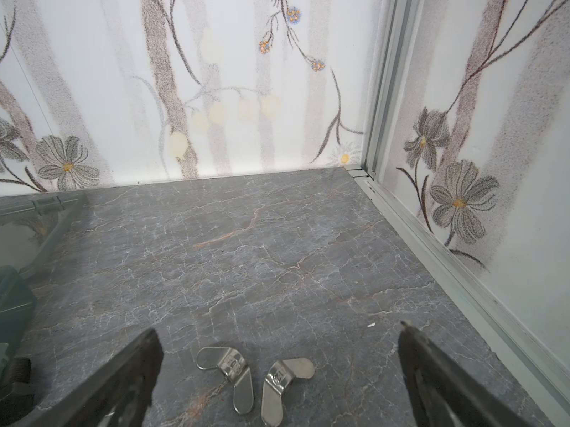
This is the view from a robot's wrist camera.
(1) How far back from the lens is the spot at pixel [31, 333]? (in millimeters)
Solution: Somewhere near 220 millimeters.
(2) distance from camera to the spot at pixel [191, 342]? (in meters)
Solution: Maybe 0.217 meters.
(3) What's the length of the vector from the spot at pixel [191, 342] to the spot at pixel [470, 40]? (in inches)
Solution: Roughly 17.6 inches in a straight line.
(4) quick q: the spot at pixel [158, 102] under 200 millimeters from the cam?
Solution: nope
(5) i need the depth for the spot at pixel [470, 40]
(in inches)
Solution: Close to 11.7 inches.
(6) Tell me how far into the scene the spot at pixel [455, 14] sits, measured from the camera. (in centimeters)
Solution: That's 31.2 centimeters.
